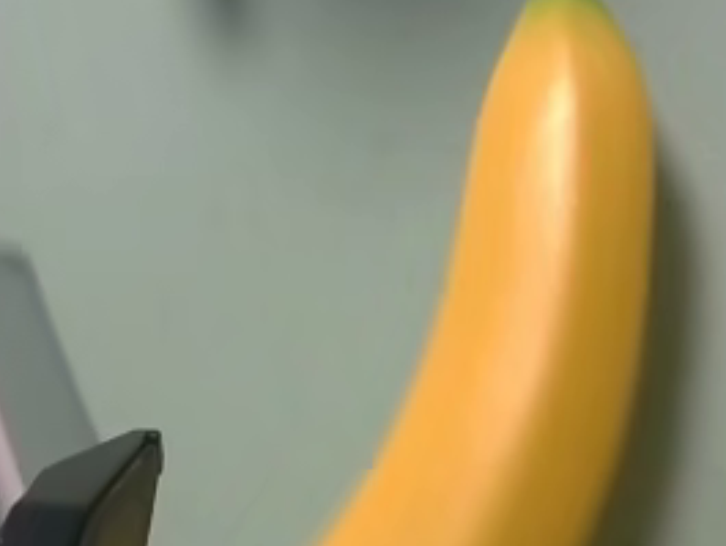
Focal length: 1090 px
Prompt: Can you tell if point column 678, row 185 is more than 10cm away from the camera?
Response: Yes.

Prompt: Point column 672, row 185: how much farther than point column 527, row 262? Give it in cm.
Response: About 2.9cm.

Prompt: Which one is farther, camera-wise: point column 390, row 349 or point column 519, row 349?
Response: Point column 390, row 349.

